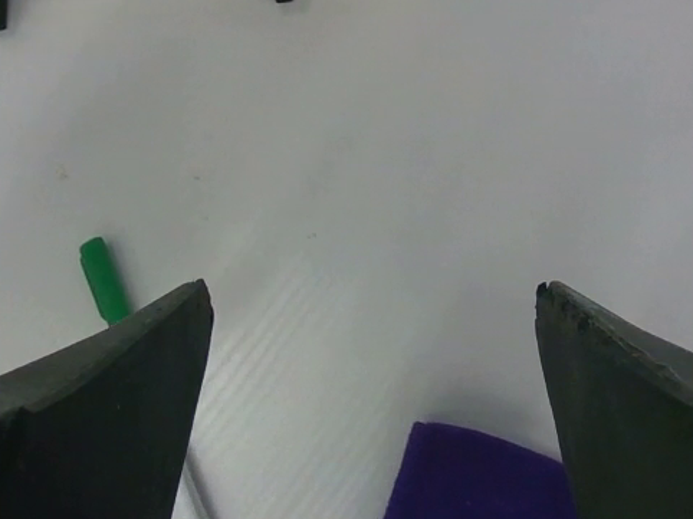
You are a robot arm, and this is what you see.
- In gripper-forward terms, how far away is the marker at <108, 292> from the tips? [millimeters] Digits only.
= 70
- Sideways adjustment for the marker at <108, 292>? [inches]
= left 4.7
